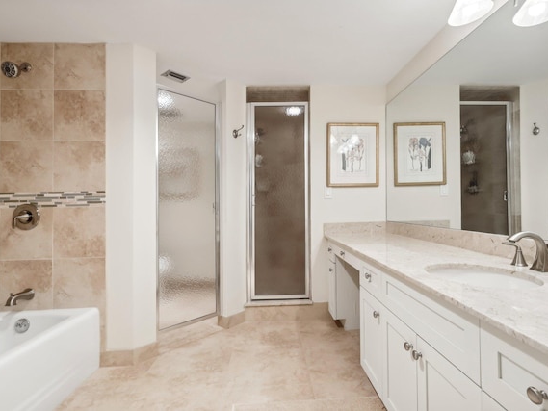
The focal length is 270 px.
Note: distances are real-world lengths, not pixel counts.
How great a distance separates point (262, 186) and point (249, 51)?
1.20 m

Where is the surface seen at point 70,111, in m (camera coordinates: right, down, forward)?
(-1.49, -0.69, 2.02)

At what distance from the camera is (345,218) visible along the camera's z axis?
2644 millimetres

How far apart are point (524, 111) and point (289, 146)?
184cm

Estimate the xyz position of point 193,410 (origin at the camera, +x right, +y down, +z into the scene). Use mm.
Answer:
(-454, 1158, 1521)

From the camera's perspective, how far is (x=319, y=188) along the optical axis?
2.64m

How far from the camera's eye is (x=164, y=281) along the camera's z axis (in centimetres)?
237

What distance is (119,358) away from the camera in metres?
1.98

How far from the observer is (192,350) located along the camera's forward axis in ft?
7.07

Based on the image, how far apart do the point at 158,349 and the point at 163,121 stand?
6.20 feet

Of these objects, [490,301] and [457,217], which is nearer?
[490,301]

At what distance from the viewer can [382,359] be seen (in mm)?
1388

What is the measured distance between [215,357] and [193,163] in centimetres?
166

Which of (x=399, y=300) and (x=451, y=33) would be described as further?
(x=451, y=33)

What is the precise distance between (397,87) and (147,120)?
2174mm

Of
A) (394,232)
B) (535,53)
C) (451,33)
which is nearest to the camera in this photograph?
(535,53)

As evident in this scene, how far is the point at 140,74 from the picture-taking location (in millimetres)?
2051

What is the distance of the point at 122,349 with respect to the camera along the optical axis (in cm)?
198

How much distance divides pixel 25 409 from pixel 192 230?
150 centimetres

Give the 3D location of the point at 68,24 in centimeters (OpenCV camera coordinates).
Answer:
(-135, -119, 180)

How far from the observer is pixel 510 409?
0.65 meters

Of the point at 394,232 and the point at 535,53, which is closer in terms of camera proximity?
the point at 535,53

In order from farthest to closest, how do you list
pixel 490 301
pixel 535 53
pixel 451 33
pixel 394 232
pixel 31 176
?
pixel 394 232 → pixel 31 176 → pixel 451 33 → pixel 535 53 → pixel 490 301
